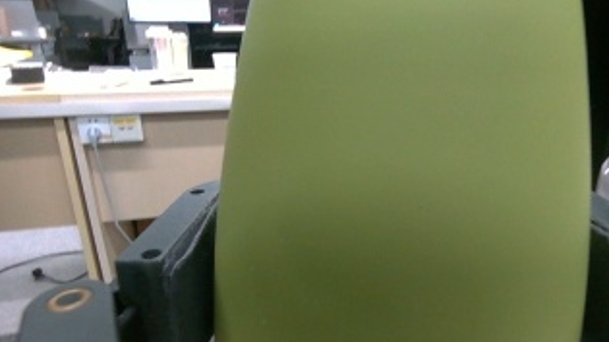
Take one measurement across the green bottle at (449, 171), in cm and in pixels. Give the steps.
Real span ≈ 5.6 cm
Edge pixels: (225, 171), (588, 171)
Apparent span = 588 - 225 = 363 px
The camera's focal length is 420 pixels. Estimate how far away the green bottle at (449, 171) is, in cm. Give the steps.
Depth = focal length · real span / apparent span = 420 · 5.6 / 363 = 6.5 cm
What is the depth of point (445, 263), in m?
0.061
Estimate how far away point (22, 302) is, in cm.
147.9
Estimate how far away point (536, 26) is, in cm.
6.1
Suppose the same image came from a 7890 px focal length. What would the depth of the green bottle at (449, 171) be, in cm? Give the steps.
Depth = focal length · real span / apparent span = 7890 · 5.6 / 363 = 121.7 cm
